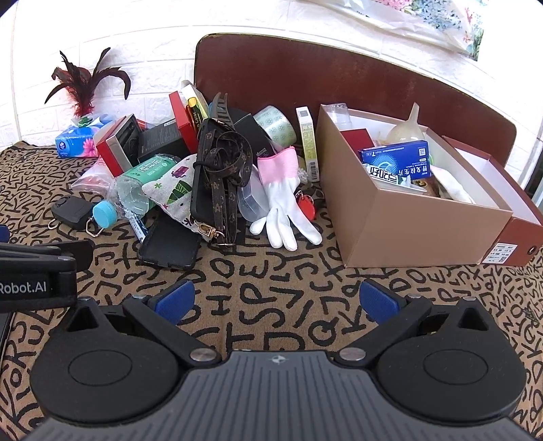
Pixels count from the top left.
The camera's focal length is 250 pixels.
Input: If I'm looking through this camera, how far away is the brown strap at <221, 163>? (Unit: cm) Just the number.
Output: 30.7
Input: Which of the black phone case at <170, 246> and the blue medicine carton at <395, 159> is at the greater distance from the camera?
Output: blue medicine carton
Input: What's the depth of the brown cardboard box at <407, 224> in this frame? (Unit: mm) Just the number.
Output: 261
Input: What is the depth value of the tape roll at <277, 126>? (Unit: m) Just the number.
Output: 0.430
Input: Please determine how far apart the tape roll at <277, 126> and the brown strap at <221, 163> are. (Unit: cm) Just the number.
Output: 17.0
